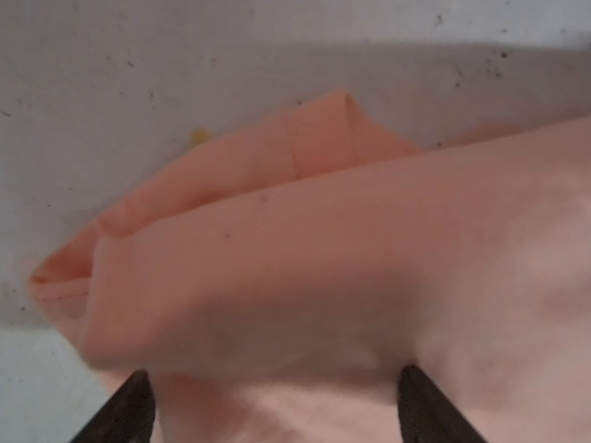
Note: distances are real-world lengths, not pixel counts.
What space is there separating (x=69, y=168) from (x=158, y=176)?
0.94 inches

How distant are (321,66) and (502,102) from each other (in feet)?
0.181

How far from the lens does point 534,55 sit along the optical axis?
0.102 meters

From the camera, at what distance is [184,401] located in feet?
0.317

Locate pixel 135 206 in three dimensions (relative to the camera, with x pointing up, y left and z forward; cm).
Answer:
(0.4, 4.3, 9.4)

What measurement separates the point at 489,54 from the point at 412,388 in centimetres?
8.7

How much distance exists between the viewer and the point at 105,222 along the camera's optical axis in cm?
9.4

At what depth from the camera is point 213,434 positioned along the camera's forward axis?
0.102m

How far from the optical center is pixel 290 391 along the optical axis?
0.099 metres

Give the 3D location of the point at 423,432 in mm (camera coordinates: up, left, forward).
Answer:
(-44, -28, 85)

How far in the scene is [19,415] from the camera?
0.367 ft

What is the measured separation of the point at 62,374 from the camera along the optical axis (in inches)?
4.35

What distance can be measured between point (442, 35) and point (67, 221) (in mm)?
115

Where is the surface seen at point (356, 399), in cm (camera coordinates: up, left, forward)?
(-4.5, -1.6, 10.2)

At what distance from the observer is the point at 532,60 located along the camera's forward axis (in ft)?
0.336

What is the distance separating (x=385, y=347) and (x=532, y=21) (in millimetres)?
94

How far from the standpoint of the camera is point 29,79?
8.4 cm

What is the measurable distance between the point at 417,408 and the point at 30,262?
0.354ft

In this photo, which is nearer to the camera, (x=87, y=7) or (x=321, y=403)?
(x=87, y=7)
